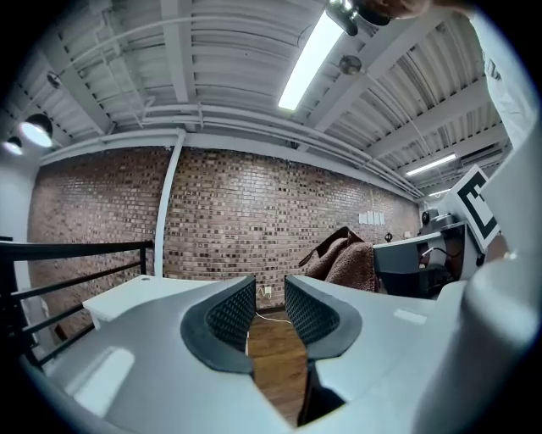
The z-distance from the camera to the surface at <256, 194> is 1.773 metres.
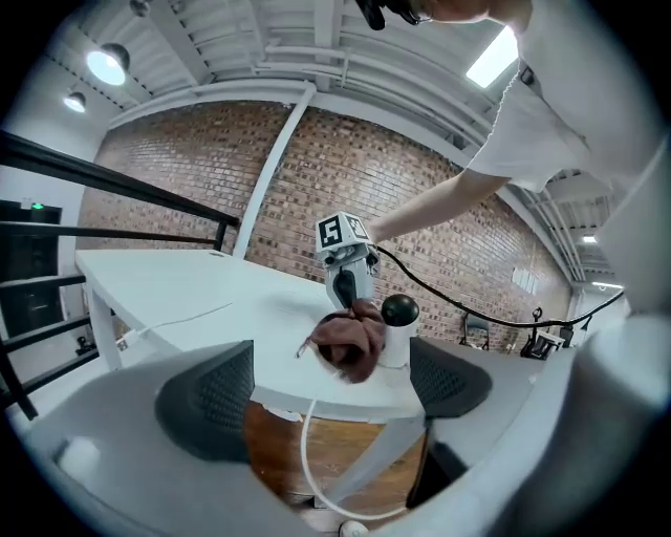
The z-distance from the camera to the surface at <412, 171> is 1.358 metres.
